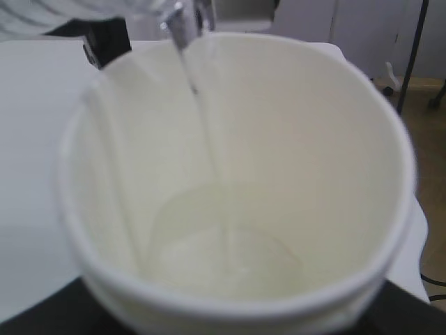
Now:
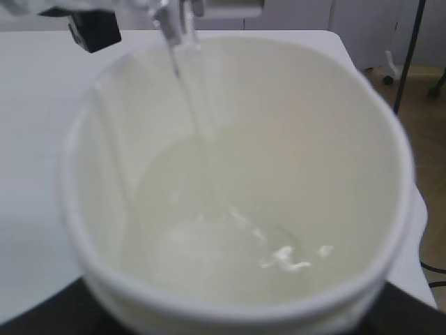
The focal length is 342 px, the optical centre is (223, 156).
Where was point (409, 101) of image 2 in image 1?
[409, 112]
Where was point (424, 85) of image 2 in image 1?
[425, 97]
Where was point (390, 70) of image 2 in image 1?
[391, 81]
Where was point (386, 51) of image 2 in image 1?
[386, 63]
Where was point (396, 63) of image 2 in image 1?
[396, 75]
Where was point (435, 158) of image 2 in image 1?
[436, 170]
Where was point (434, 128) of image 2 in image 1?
[434, 139]
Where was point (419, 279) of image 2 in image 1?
[419, 291]
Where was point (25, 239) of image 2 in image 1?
[24, 244]
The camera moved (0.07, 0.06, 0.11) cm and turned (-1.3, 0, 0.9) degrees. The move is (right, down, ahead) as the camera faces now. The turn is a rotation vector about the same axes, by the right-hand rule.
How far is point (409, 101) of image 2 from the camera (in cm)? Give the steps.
In image 1: (409, 112)
Lens distortion: small
Corrected for the turn = (409, 112) rotated by (1.3, 0, -0.9) degrees = (409, 101)
Disparity in x = 409 - 409 = 0 px, too small to triangulate
Estimated depth ≈ 151.8 cm
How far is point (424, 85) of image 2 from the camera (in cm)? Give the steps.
In image 1: (425, 97)
Lens distortion: small
Corrected for the turn = (425, 97) rotated by (1.3, 0, -0.9) degrees = (425, 86)
Disparity in x = 425 - 424 = 1 px, too small to triangulate
Estimated depth ≈ 161.4 cm
